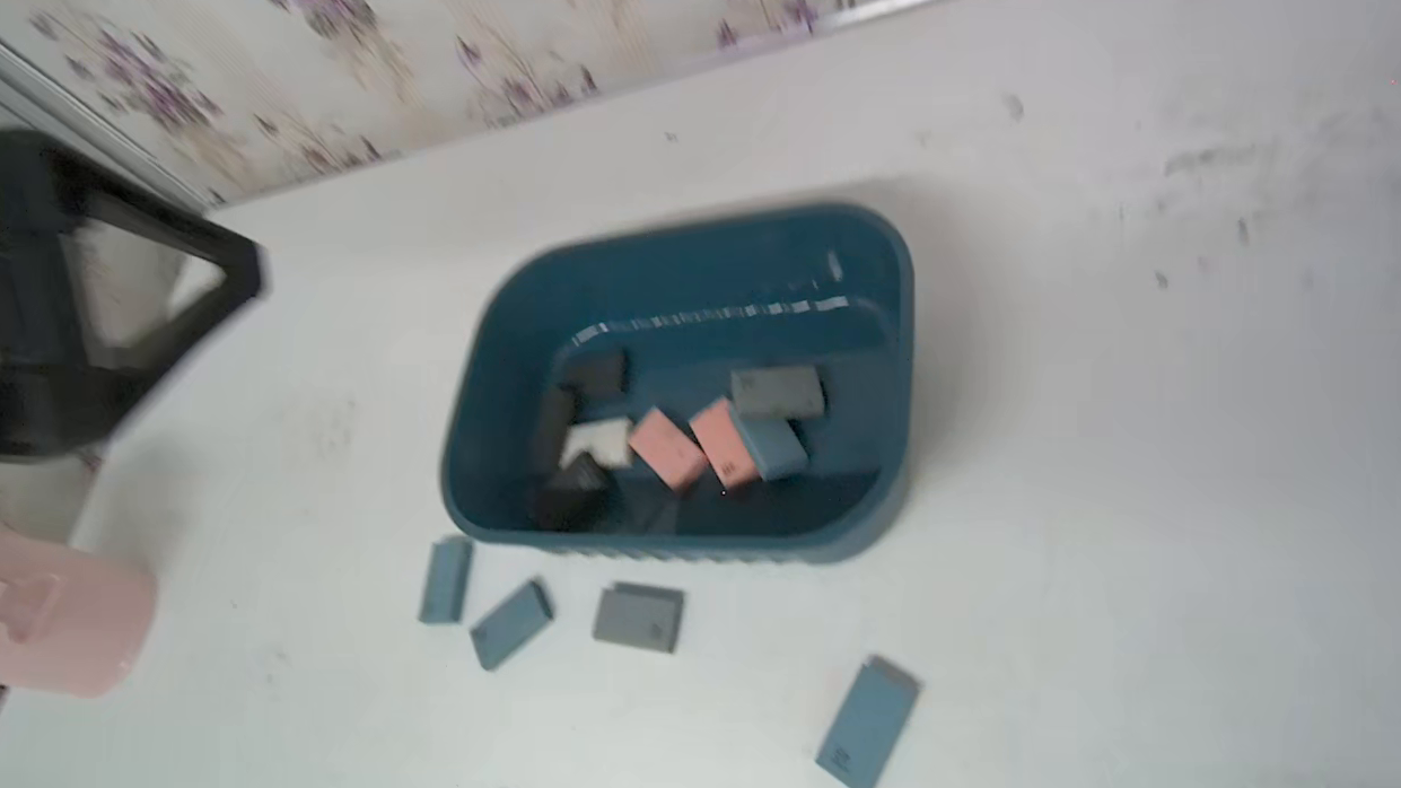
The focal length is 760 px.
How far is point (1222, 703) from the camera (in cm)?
28.3
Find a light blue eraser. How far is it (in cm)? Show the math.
Pixel: (517, 618)
Edges: (476, 653), (545, 596)
Apparent size = √((545 - 476)² + (653 - 596)²) = 89 px
Actual size ≈ 4.9 cm
Distance = focal length · actual size / apparent size = 760 · 4.9 / 89 = 41.8 cm
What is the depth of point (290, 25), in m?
0.60
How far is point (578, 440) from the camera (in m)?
0.44
